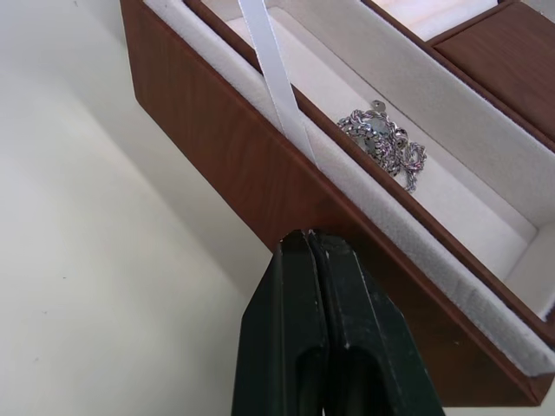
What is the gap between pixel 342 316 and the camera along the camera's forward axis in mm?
65

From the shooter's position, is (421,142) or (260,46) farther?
(421,142)

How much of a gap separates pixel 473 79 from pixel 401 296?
0.094m

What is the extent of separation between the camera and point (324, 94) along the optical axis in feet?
0.513

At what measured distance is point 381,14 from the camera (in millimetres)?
141

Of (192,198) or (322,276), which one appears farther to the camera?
(192,198)

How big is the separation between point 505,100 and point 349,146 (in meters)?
0.081

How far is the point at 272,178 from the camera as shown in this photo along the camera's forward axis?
0.100 meters

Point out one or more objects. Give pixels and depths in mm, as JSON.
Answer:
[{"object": "white ribbon stay", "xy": [276, 83], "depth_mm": 85}]

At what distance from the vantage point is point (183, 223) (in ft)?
0.432

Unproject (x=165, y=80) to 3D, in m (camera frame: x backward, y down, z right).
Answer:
(-0.123, -0.045, -0.040)

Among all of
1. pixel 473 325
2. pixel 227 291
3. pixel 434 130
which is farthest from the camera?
pixel 434 130

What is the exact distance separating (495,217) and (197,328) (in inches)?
5.08

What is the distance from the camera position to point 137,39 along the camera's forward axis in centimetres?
12.3

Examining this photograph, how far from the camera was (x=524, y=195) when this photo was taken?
141mm

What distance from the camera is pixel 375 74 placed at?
0.158 metres

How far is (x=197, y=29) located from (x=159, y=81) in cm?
3.5

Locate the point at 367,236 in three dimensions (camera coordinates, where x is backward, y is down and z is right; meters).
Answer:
(-0.081, 0.007, 0.021)
